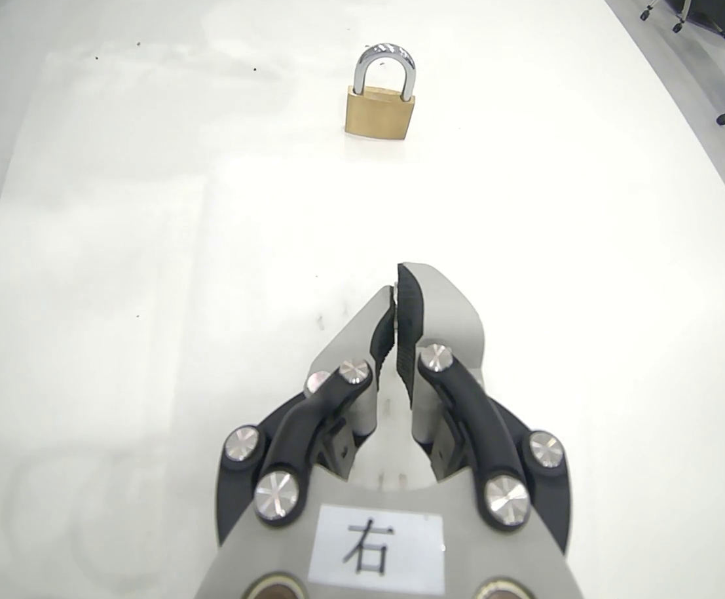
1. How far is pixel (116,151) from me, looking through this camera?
About 0.194m.
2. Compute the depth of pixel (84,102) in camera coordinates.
About 0.203m.
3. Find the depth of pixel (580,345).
About 0.190m.
